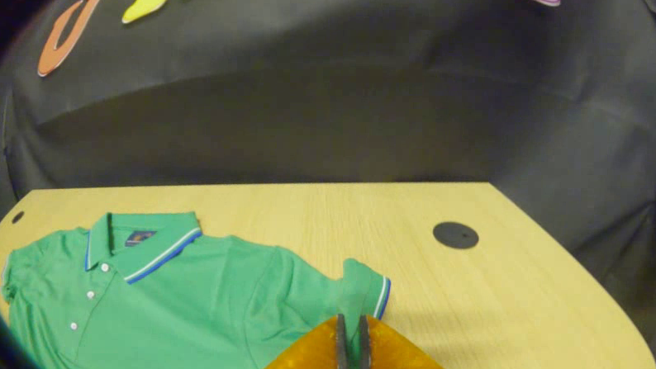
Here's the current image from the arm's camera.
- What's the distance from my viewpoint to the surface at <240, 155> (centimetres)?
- 38.9 centimeters.
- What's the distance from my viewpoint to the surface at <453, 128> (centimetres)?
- 34.7 centimeters.
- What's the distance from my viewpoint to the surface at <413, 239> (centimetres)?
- 27.2 centimeters.
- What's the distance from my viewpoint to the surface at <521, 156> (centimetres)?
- 35.2 centimeters.
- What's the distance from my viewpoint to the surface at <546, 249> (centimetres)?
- 23.4 centimeters.
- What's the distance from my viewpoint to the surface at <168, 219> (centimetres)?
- 29.0 centimeters.
